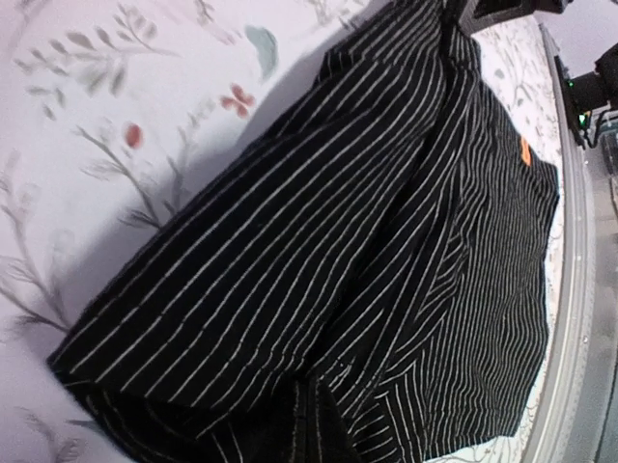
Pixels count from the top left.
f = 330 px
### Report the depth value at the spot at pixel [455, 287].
The distance between the lens and the spot at pixel [455, 287] is 147mm.

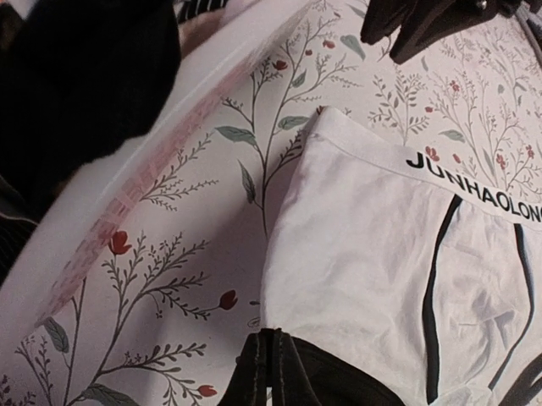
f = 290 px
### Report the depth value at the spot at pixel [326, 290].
The distance between the lens and the spot at pixel [326, 290] is 146mm.

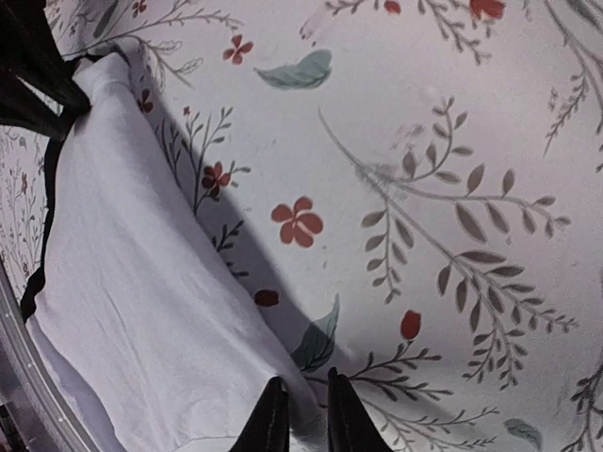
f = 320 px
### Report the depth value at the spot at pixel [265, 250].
The distance between the lens and the spot at pixel [265, 250] is 108mm.

